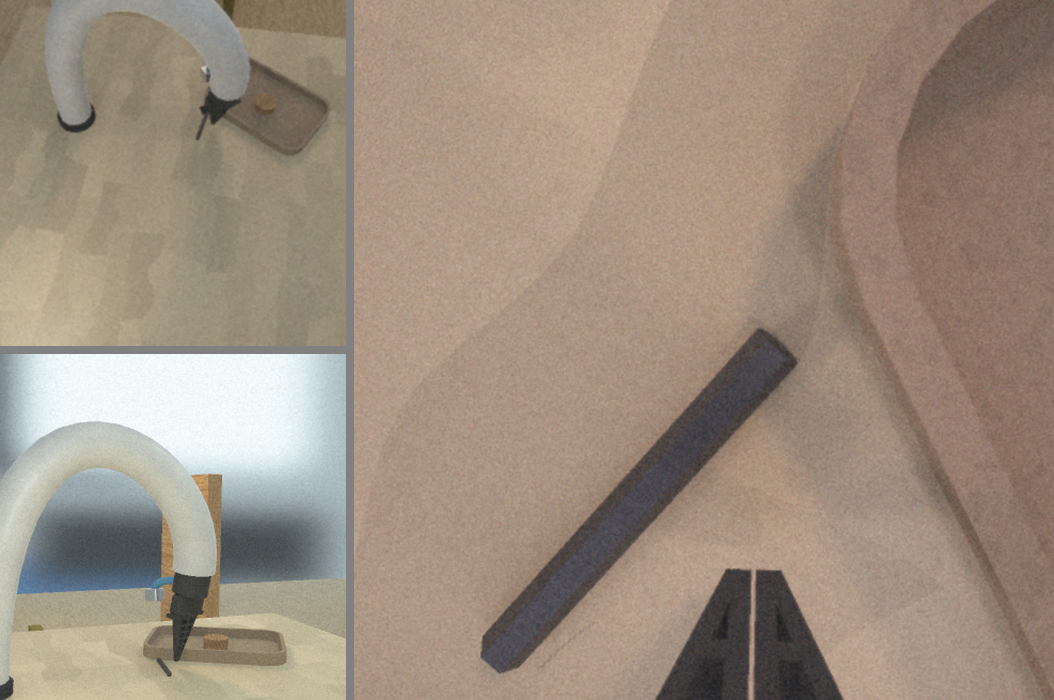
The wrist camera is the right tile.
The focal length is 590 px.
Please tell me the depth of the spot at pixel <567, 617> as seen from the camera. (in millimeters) Somewhere near 122 mm.
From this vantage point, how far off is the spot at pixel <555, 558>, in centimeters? About 11.5 cm.
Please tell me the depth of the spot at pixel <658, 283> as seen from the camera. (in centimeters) Maybe 11.1 cm.
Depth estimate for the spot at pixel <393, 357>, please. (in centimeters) Its depth is about 12.0 cm.
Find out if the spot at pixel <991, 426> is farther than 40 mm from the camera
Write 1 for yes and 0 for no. 1
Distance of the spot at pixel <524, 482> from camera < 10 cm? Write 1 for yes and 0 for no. 0
